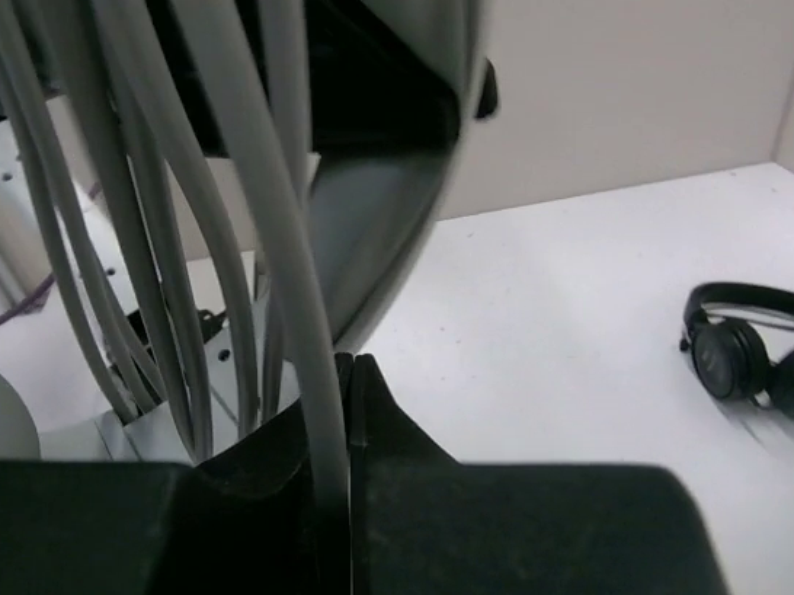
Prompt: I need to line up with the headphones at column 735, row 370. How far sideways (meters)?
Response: 0.296 m to the right

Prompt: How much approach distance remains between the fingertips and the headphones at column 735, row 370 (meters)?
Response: 0.168 m

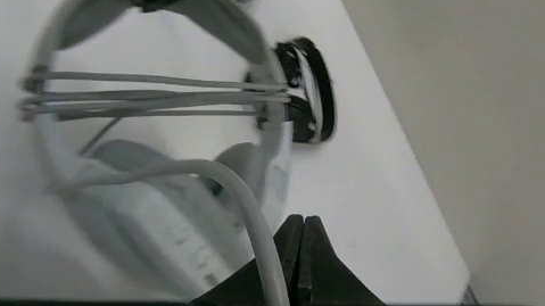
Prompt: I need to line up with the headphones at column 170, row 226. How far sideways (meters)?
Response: 0.072 m to the left

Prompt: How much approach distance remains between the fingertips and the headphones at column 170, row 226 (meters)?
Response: 0.043 m

